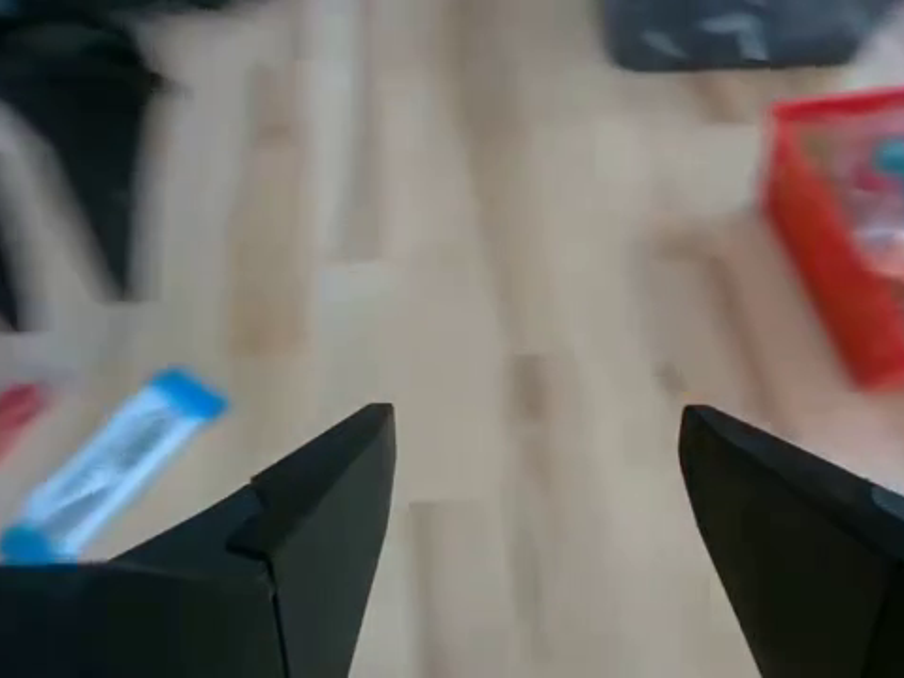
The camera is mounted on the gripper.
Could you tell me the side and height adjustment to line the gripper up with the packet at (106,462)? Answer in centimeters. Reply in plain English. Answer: To aim the arm at the packet at (106,462), jog it 17.2 centimetres to the left and 8.3 centimetres down.
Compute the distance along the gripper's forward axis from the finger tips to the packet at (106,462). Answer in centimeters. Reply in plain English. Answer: The approach-axis offset between the TCP and the packet at (106,462) is 12.2 centimetres.
